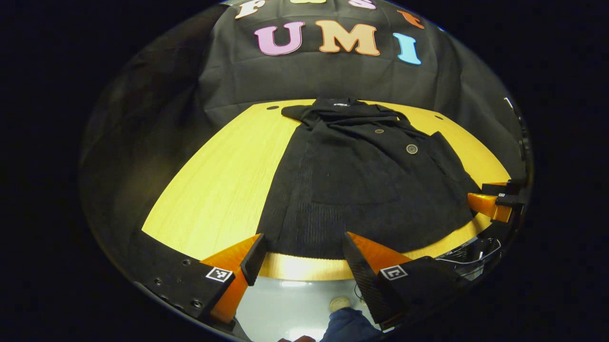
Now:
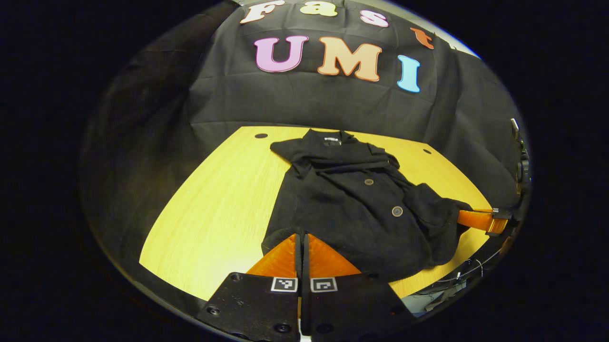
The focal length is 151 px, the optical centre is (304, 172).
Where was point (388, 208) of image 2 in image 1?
[402, 146]
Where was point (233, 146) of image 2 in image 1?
[247, 117]
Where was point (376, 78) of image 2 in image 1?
[376, 52]
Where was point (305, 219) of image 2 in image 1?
[316, 158]
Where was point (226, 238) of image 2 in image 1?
[235, 181]
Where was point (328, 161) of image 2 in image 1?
[337, 114]
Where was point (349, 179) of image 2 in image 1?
[360, 129]
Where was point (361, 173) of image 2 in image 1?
[371, 125]
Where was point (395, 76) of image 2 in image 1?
[394, 50]
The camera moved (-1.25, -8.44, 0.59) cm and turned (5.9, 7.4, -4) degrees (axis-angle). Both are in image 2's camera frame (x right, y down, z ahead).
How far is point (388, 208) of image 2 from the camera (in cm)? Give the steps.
In image 1: (402, 146)
Lens distortion: too large to triangulate
Depth by eye ≈ 23.6 cm
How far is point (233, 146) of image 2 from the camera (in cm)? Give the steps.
In image 1: (247, 117)
Lens distortion: too large to triangulate
Depth by eye ≈ 44.4 cm
